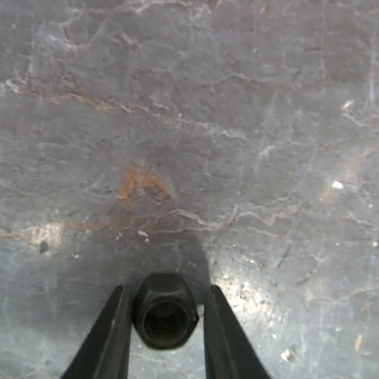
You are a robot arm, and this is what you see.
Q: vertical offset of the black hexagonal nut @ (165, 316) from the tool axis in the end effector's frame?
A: In the end effector frame, the vertical misalignment between the approach axis and the black hexagonal nut @ (165, 316) is 0.2 cm down.
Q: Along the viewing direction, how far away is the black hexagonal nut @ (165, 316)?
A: The z-distance from the camera to the black hexagonal nut @ (165, 316) is 9.3 cm.
